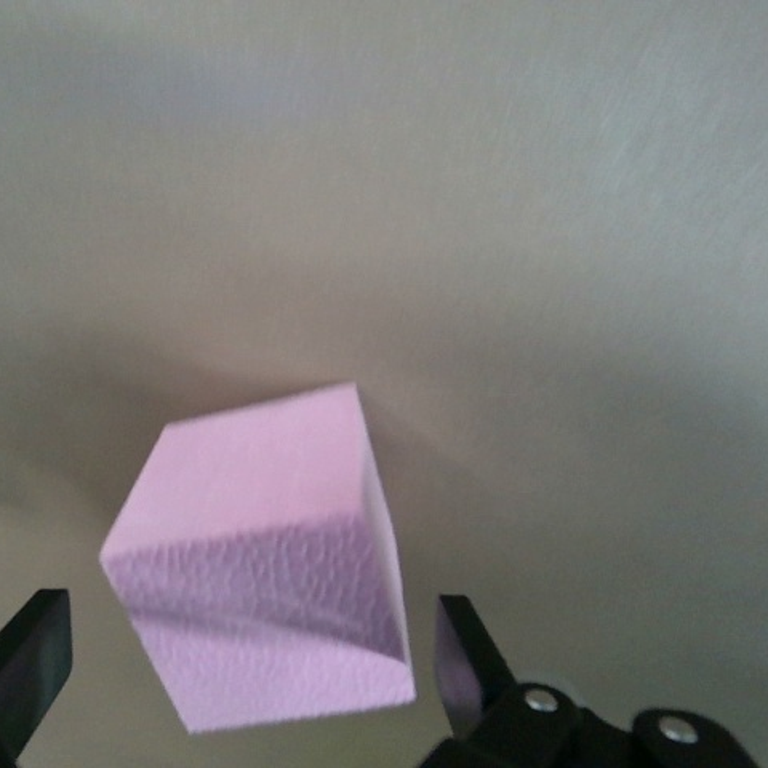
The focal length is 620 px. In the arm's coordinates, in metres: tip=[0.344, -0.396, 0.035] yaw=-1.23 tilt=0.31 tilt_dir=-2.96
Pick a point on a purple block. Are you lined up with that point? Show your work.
Purple block: at (250, 559)
Spot straight below the gripper: (254, 625)
Gap right in the picture ≈ 0.003 m
Gap up in the picture ≈ 0.038 m
Picture right, in the arm's axes = (cos(yaw), sin(yaw)) = (cos(-1.23), sin(-1.23)) = (0.334, -0.942)
Picture up, in the arm's axes = (-sin(yaw), cos(yaw)) = (0.942, 0.334)
Move = gap right · picture right + gap up · picture up = 0.003 · (0.334, -0.942) + 0.038 · (0.942, 0.334) = (0.037, 0.010) m
New position = tip + move = (0.344, -0.396) + (0.037, 0.010) = (0.381, -0.386) m
Distance to move = √(0.037² + 0.010²) = 0.038 m
Lined up (within 0.02 m)? 0.038 ≥ 0.02, so no
